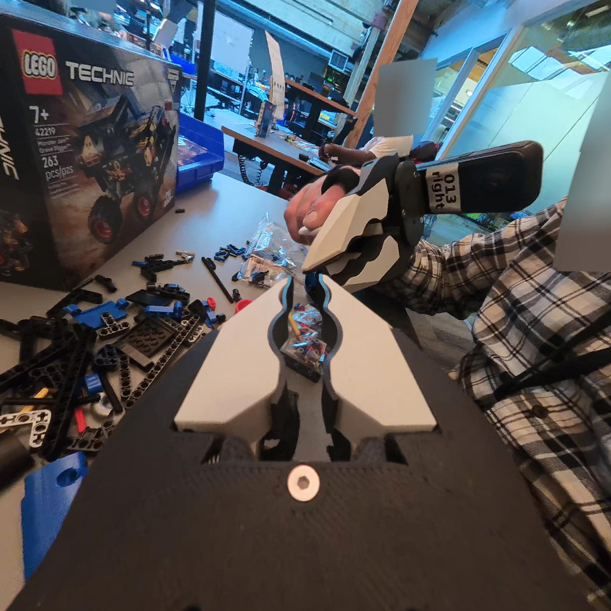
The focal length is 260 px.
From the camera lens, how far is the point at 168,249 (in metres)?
0.35

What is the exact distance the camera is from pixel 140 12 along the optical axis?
226.9 cm

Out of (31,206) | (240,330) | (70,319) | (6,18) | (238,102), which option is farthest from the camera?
(238,102)

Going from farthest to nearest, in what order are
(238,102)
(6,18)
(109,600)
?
(238,102) → (6,18) → (109,600)

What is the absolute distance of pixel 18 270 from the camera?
0.22m

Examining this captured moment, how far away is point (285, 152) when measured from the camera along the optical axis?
1589 mm

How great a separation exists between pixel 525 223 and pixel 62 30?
1.630 feet

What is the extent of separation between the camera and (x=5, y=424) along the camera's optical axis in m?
0.15

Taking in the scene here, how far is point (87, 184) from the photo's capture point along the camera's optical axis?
0.748ft

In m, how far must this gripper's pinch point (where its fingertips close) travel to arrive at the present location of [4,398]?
0.20

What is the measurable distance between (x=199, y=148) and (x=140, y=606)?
683mm

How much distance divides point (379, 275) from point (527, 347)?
0.21m

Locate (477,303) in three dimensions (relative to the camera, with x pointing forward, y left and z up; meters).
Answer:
(0.405, -0.272, 0.003)

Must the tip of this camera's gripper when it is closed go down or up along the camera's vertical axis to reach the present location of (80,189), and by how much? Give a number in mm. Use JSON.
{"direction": "up", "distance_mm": 85}

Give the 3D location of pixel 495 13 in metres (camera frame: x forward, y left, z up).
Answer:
(3.494, -2.583, 3.984)

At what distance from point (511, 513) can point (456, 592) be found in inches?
0.80

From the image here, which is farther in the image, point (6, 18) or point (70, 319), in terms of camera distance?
point (70, 319)

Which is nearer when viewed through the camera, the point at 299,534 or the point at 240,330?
the point at 299,534

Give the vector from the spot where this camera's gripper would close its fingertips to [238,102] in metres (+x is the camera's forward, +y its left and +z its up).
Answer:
(4.625, 1.243, 3.771)

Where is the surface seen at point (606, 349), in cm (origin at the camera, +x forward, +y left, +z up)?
(21.1, -24.7, -3.6)

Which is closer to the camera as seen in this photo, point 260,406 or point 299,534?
point 299,534

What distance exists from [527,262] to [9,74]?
47.6 cm

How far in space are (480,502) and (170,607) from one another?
0.180ft

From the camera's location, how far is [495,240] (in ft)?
1.20

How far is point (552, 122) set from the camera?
7.860 feet

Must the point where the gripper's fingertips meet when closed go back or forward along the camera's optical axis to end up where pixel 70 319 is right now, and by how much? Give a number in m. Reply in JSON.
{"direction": "forward", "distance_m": 0.071}

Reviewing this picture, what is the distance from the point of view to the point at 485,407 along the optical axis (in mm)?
278
